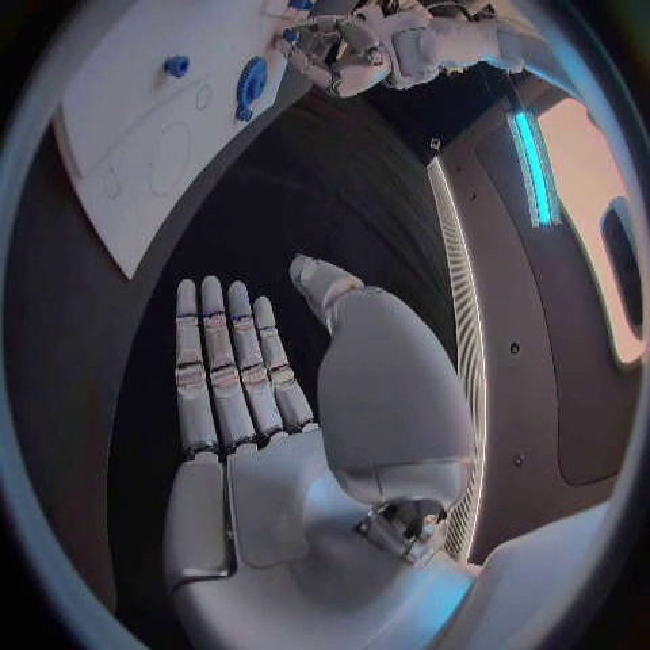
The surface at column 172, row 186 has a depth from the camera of 14 cm.
